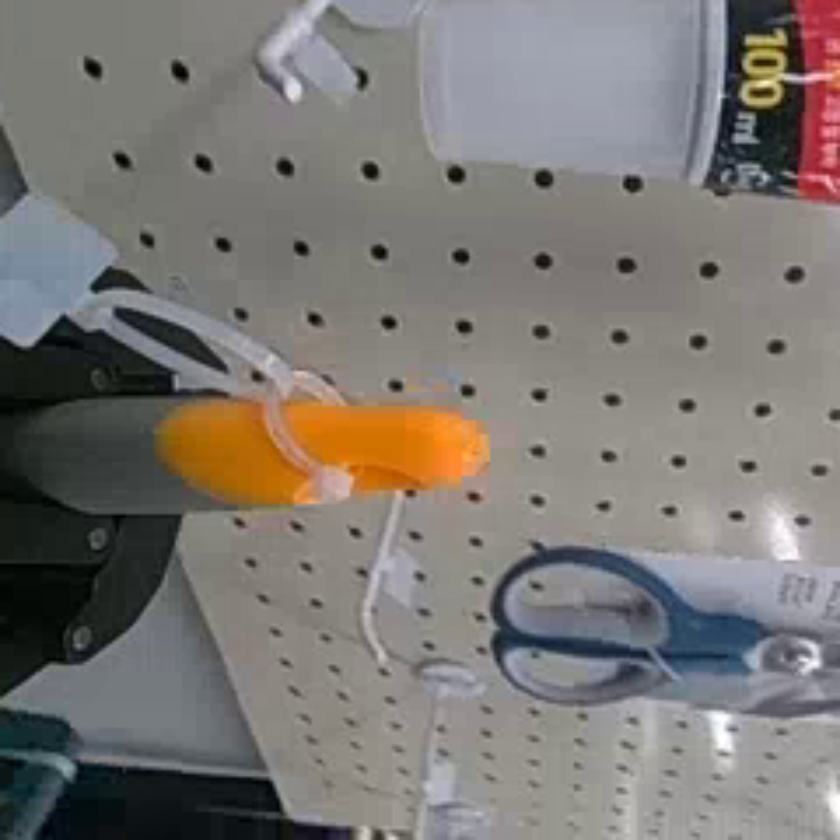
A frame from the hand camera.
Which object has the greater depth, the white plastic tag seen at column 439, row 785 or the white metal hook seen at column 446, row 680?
the white plastic tag
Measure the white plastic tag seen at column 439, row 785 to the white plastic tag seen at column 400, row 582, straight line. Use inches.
~8.4 inches
